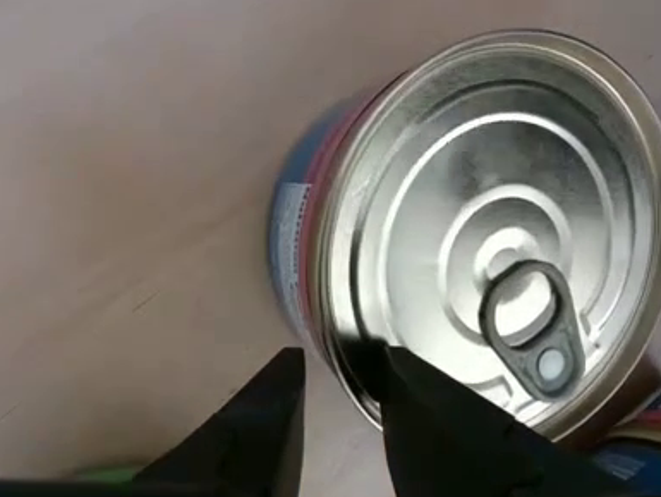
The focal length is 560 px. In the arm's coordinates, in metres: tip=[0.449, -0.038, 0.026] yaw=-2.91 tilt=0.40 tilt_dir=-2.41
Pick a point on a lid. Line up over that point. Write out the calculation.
Lid: pixel (507, 171)
Where the gripper would land: (270, 329)
Gap right in the picture ~ 0.034 m
Gap up in the picture ~ 0.039 m
Picture right, in the arm's axes = (cos(yaw), sin(yaw)) = (cos(-2.91), sin(-2.91)) = (-0.973, -0.230)
Picture up, in the arm's axes = (-sin(yaw), cos(yaw)) = (0.230, -0.973)
Move = gap right * picture right + gap up * picture up = 0.034 * (-0.973, -0.230) + 0.039 * (0.230, -0.973) = (-0.024, -0.046) m
New position = tip + move = (0.449, -0.038) + (-0.024, -0.046) = (0.425, -0.084) m
Length of the move = sqrt((-0.024)**2 + (-0.046)**2) = 0.052 m
Lined up before the move (within 0.02 m)? 0.052 >= 0.02, so no
